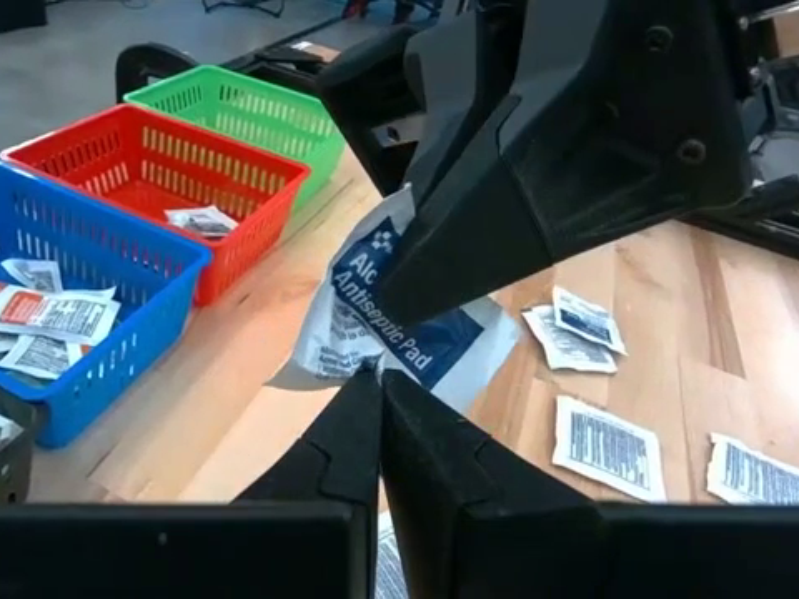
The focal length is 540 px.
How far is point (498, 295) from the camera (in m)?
0.374
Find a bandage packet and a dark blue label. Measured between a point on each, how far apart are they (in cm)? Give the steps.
Bandage packet: pixel (573, 355), depth ≈ 33.5 cm
Dark blue label: pixel (430, 343), depth ≈ 11.6 cm
Gap in the image plane ≈ 13.2 cm
Depth gap = 33.5 - 11.6 = 21.9 cm
Straight-line distance = √(gap in the image plane² + depth gap²) = √(13.2² + 21.9²) = 25.6 cm
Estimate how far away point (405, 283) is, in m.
0.106
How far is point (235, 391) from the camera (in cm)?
27.7
